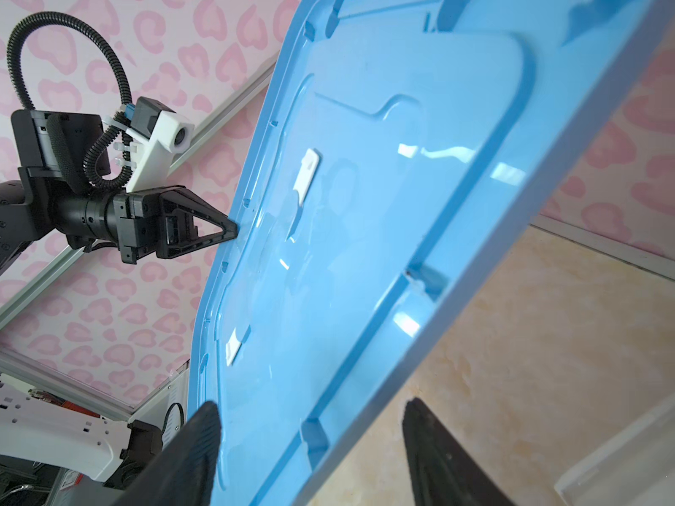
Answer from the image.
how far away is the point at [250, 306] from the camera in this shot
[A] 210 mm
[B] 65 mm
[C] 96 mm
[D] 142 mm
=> A
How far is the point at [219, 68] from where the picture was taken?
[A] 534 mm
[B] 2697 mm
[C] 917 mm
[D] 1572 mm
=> A
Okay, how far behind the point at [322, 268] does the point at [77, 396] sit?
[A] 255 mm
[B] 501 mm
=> B
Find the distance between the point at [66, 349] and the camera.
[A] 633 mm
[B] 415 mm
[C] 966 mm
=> A
